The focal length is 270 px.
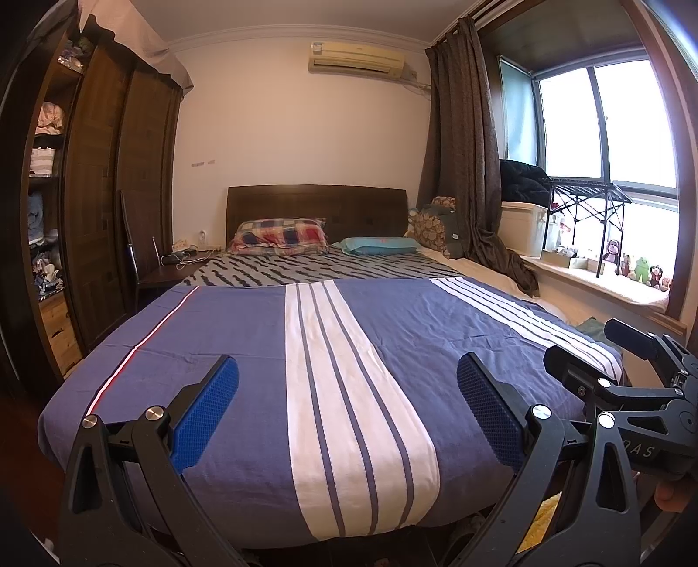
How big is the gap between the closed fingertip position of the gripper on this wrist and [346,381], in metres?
0.379

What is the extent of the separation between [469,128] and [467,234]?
73.9 centimetres

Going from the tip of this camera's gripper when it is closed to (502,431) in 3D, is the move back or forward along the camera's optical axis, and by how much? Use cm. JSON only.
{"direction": "back", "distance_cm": 6.0}

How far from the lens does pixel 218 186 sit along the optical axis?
1928mm

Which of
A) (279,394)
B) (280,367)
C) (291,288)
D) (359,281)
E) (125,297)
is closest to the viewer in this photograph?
(279,394)

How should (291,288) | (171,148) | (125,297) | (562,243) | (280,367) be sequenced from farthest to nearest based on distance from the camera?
(171,148)
(562,243)
(125,297)
(291,288)
(280,367)

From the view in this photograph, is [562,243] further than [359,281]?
Yes

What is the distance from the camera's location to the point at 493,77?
1441 mm

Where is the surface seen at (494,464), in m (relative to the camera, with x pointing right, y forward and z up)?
(0.227, 0.305, -0.289)

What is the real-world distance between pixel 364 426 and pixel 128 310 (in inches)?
68.29

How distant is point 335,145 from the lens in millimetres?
2022

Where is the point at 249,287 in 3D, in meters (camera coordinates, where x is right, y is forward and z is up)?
(-0.423, 1.079, -0.025)

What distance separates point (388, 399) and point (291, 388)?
0.172 meters

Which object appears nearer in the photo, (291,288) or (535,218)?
(291,288)

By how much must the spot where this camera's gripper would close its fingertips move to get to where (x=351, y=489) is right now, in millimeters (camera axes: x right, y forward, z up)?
(2, 146, -239)

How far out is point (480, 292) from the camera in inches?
41.52

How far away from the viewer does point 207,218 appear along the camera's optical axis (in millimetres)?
1969

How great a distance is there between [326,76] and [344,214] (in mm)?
1285

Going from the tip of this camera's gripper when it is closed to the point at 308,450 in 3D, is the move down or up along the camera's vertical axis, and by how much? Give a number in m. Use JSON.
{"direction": "down", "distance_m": 0.198}

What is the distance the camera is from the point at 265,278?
1.215 meters

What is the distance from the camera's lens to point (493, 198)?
148.8 centimetres

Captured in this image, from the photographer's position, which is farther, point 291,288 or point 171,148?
point 171,148

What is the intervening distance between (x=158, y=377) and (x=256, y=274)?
879mm

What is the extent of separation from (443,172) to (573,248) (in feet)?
4.080

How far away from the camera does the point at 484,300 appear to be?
0.951m

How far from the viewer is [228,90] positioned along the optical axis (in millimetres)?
1705

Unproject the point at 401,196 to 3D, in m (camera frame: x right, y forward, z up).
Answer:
(0.431, 2.185, 0.717)
